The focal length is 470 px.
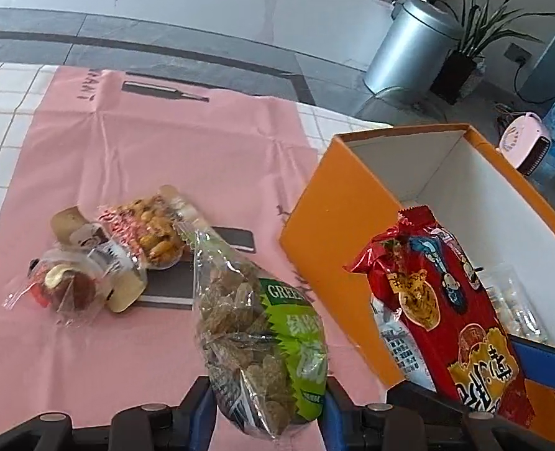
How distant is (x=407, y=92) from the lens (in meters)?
1.68

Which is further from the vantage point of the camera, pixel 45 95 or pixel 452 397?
pixel 45 95

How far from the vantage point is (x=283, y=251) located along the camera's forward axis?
389mm

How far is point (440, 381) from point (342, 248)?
18.7 centimetres

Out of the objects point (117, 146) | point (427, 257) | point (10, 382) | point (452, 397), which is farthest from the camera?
point (117, 146)

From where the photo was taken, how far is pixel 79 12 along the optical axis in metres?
1.42

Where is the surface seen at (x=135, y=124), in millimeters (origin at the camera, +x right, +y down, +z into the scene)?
(-138, -101, 435)

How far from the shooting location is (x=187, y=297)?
1.068 ft

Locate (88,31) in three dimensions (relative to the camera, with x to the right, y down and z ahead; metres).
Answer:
(-0.613, -0.656, 1.352)

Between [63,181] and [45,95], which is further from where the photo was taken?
[45,95]

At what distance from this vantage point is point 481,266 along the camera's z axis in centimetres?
47.2

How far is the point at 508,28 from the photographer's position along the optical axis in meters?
1.90

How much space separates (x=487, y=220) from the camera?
1.493ft

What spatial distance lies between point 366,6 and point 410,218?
1672 mm

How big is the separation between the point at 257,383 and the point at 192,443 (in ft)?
0.10

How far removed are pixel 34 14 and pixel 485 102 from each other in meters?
2.10

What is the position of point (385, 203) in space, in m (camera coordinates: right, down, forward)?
(0.069, -0.015, 0.295)

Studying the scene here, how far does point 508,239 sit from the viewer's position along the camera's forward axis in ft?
1.45

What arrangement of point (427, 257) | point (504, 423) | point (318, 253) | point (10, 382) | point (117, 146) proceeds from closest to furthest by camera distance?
point (504, 423) < point (427, 257) < point (10, 382) < point (318, 253) < point (117, 146)

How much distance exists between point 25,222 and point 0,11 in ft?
4.80

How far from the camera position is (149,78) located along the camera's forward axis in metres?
0.51

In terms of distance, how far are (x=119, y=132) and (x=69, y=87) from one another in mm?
95

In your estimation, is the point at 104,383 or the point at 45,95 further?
the point at 45,95
